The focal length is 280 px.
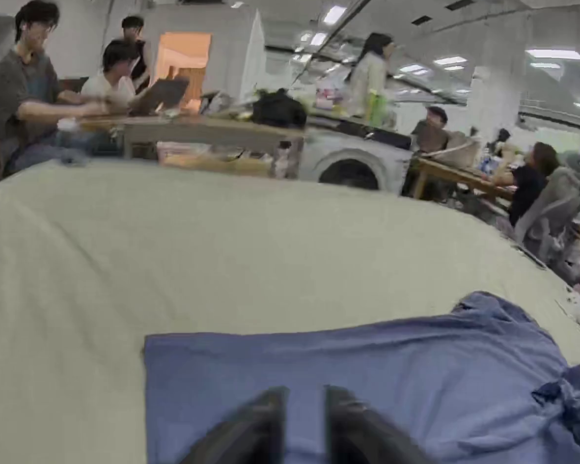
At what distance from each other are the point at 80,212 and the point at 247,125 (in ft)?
2.587

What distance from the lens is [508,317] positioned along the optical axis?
37.8cm

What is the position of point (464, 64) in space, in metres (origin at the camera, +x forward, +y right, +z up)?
(5.606, 4.442, 4.571)

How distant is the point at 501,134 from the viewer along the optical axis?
3.460m

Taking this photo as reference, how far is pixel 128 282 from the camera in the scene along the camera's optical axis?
1.094 feet

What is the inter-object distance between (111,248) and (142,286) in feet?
0.407

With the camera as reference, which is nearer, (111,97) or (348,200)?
(348,200)

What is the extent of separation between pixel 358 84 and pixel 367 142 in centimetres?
63.0

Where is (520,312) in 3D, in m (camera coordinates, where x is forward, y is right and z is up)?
(0.404, 0.448, -0.143)

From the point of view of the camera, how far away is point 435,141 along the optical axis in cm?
154.1

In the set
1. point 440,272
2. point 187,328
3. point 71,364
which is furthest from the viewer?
point 440,272

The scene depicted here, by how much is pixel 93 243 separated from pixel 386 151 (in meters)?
1.365

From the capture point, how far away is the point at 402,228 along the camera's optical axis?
0.765 metres

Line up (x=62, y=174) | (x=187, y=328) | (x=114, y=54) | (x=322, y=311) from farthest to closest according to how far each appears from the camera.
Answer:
(x=114, y=54)
(x=62, y=174)
(x=322, y=311)
(x=187, y=328)

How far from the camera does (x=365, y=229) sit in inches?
27.13

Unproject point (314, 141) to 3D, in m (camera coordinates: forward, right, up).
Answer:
(1.341, 0.115, 0.448)

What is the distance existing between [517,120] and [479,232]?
23.030 ft

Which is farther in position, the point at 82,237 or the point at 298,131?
the point at 298,131

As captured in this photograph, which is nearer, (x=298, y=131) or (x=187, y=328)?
(x=187, y=328)

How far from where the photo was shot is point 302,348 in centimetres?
28.5

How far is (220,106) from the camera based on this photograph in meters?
1.289

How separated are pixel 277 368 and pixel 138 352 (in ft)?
0.475

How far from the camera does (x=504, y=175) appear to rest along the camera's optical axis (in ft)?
4.473
